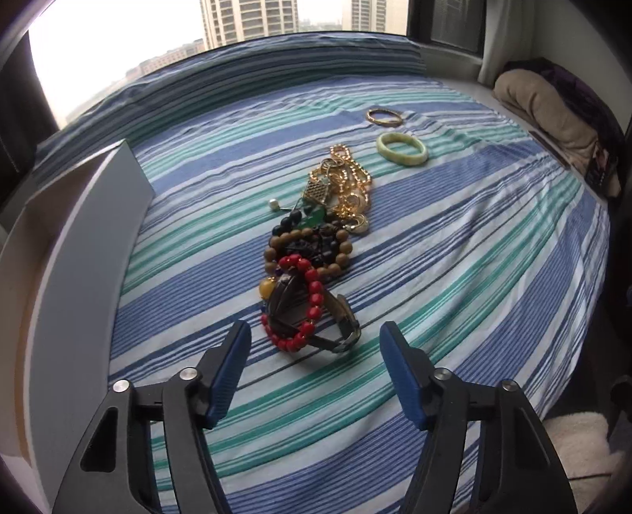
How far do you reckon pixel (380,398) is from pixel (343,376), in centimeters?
Roughly 3.3 cm.
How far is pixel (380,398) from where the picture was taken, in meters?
0.154 m or so.
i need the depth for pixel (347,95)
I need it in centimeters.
About 44.0 cm from the camera.
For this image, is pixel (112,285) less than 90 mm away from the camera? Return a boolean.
false
